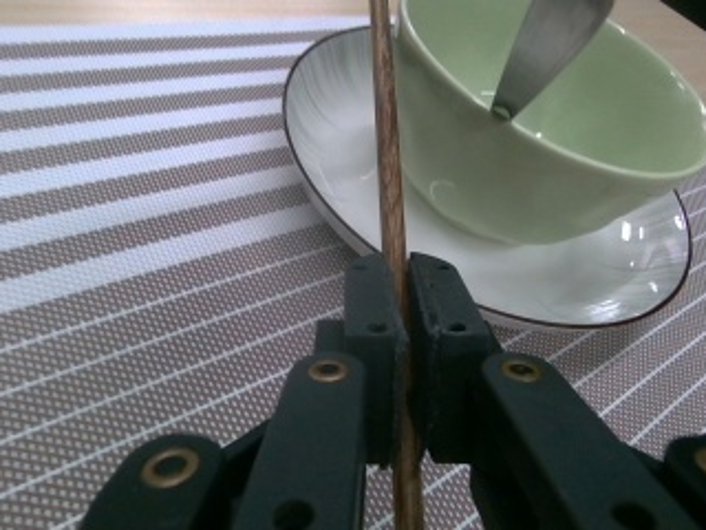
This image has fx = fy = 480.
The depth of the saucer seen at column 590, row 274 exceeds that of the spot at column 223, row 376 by 57mm.
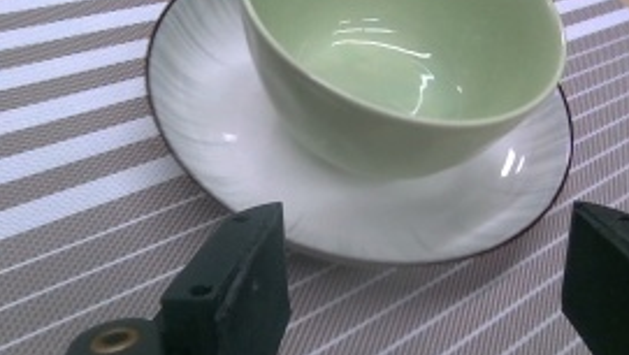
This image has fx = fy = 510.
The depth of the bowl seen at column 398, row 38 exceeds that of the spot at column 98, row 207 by 48mm.
